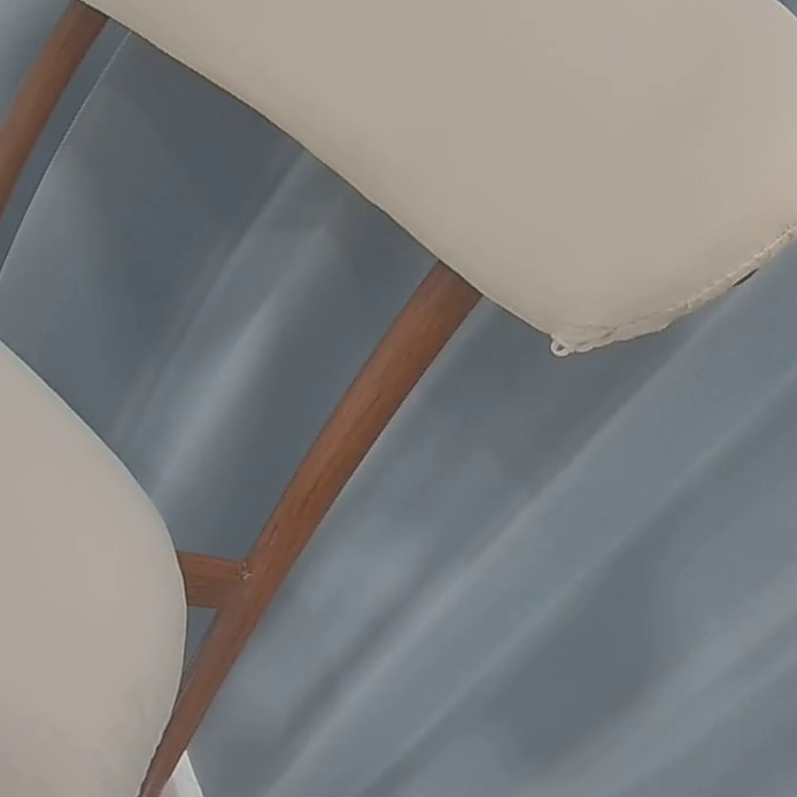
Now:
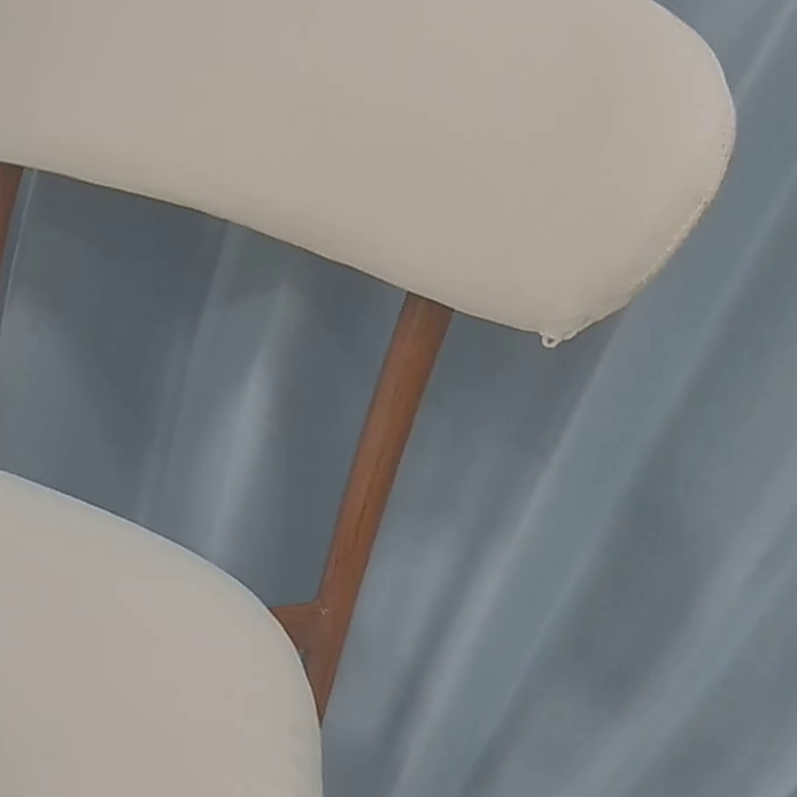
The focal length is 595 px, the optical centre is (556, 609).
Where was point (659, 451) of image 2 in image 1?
[662, 521]
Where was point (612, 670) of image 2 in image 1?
[544, 731]
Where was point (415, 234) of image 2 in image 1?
[455, 193]
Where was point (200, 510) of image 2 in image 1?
[169, 436]
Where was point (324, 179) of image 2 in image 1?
[384, 110]
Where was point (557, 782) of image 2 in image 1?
out of view
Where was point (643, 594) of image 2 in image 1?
[599, 663]
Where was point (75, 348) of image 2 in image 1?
[105, 223]
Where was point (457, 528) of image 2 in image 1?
[426, 534]
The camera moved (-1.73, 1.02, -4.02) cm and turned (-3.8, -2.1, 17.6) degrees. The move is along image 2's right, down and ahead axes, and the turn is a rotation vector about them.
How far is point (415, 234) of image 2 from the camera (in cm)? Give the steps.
In image 1: (455, 193)
Lens distortion: too large to triangulate
Depth ≈ 22.5 cm
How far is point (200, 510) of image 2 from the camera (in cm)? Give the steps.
In image 1: (169, 436)
Lens distortion: too large to triangulate
Depth ≈ 42.7 cm
